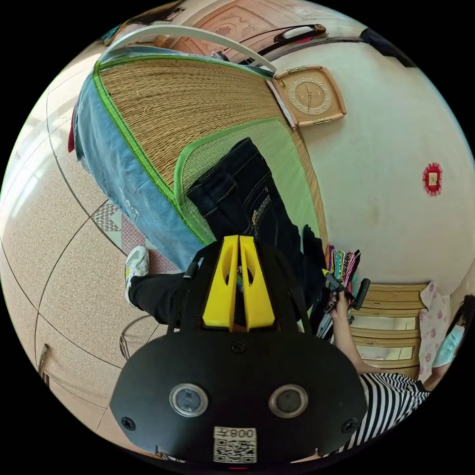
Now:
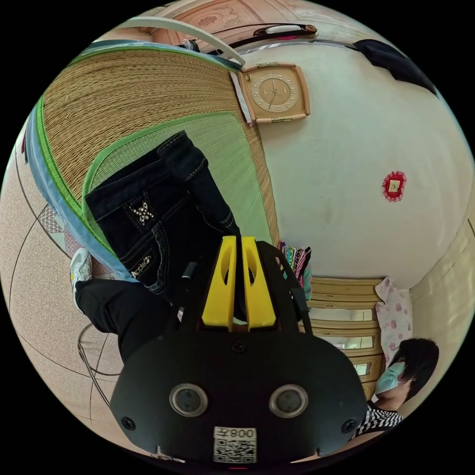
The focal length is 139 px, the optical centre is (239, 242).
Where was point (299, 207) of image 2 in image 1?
[346, 208]
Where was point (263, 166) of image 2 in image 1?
[310, 169]
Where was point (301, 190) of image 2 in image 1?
[347, 191]
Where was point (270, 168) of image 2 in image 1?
[316, 170]
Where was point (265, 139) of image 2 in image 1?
[308, 141]
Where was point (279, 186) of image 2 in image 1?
[326, 188]
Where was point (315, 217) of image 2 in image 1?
[363, 218]
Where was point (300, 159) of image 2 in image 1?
[344, 159]
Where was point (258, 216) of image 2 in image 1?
[310, 217]
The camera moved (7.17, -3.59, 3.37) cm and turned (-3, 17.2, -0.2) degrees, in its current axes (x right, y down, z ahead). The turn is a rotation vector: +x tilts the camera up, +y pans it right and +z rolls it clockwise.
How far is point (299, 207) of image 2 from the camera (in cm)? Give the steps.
Match in image 1: (346, 208)
Lens distortion: too large to triangulate
Depth: about 114.6 cm
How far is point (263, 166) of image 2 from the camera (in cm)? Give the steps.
Match in image 1: (310, 169)
Lens distortion: too large to triangulate
Depth: about 87.5 cm
